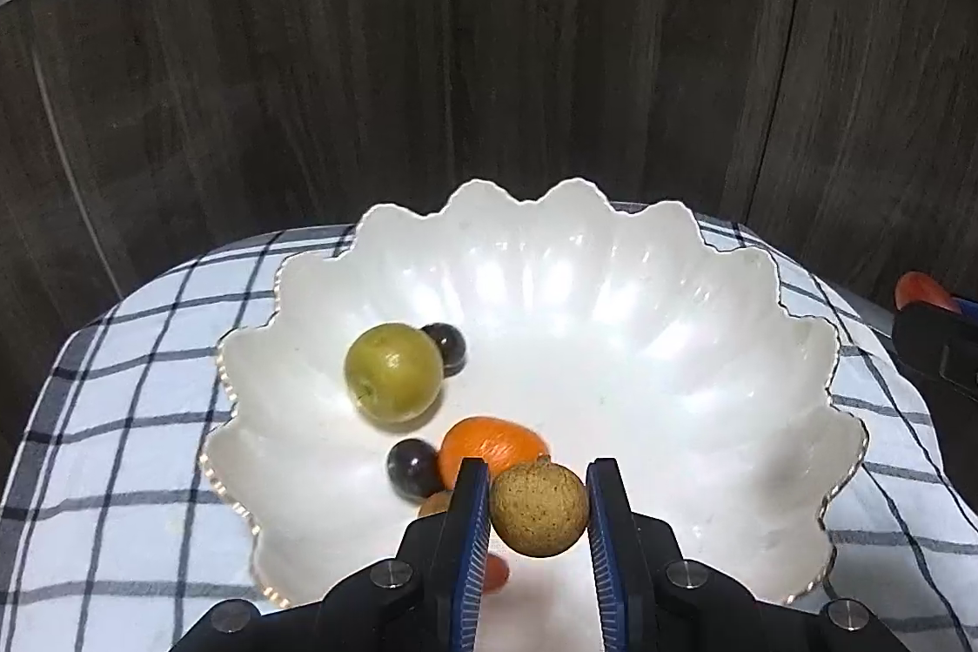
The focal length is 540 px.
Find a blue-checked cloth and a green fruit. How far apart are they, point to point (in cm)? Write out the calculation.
Blue-checked cloth: pixel (101, 530), depth ≈ 20.1 cm
Green fruit: pixel (394, 373), depth ≈ 23.9 cm
Offset across the image ≈ 18.8 cm
Depth offset = 23.9 − 20.1 = 3.8 cm
Straight-line distance = √(offset across the image² + depth offset²) = √(18.8² + 3.8²) = 19.2 cm
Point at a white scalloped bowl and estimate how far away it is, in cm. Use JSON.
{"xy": [632, 304], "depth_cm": 31.4}
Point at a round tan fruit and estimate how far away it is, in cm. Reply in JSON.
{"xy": [540, 508], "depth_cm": 10.4}
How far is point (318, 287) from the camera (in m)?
0.271
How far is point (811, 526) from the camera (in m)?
0.171
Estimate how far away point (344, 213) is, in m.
0.574
